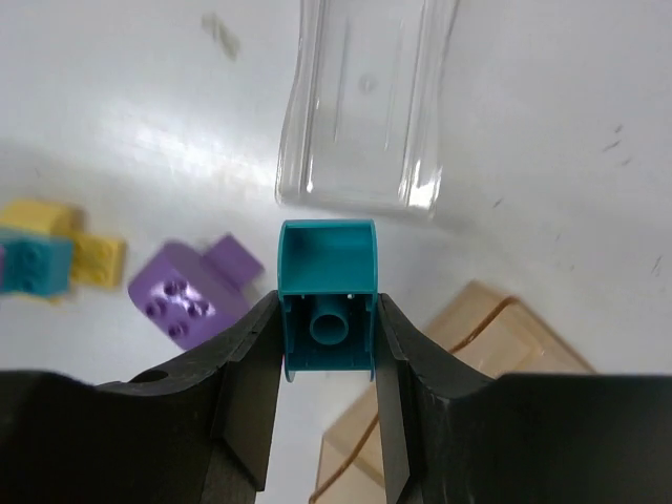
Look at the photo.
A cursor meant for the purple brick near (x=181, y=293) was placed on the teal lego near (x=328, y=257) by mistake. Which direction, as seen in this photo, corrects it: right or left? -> left
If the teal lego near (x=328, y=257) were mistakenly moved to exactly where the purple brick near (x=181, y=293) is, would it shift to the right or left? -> left
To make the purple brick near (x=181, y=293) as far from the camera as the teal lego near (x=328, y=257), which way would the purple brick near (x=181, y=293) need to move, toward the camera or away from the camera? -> toward the camera
